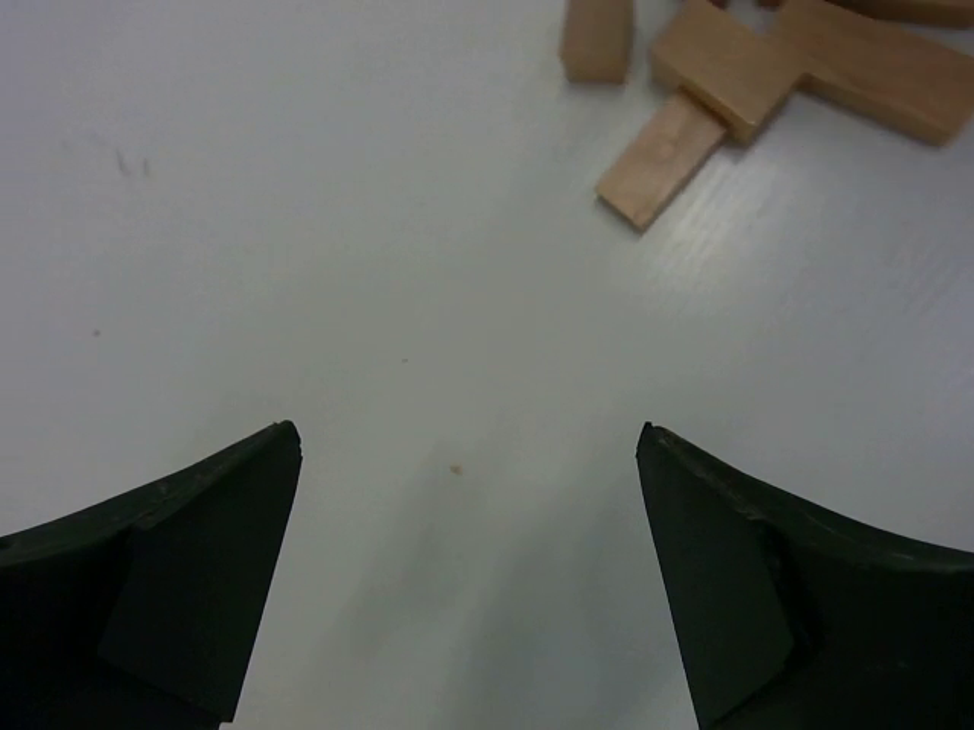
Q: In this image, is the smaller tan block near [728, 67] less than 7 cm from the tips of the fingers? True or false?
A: false
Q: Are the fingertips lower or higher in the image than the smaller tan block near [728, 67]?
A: lower
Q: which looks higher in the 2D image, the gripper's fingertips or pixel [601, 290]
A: pixel [601, 290]
